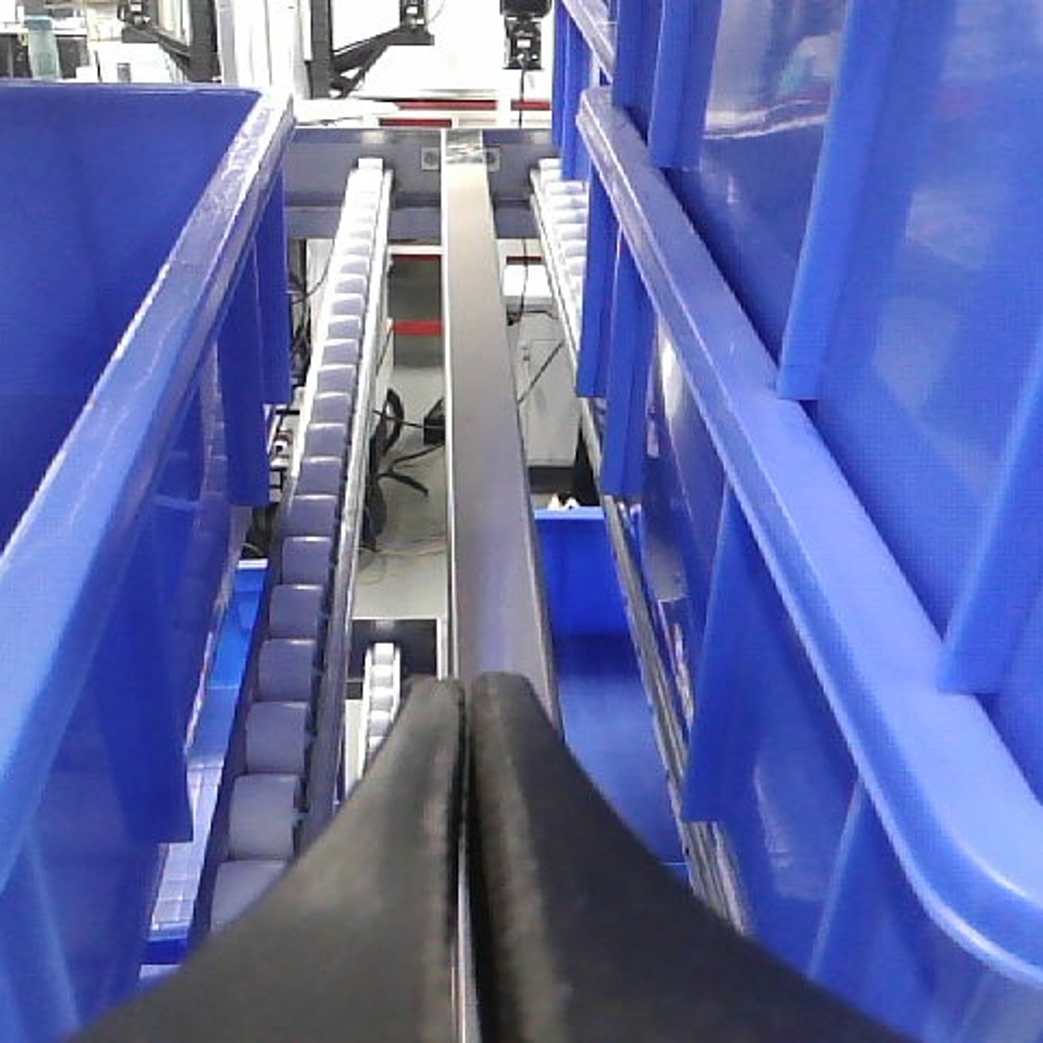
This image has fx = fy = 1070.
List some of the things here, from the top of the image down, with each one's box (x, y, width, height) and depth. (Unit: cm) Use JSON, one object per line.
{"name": "roller conveyor", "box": [530, 159, 220, 771], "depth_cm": 92.1}
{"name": "roller conveyor", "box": [206, 161, 185, 767], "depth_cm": 39.0}

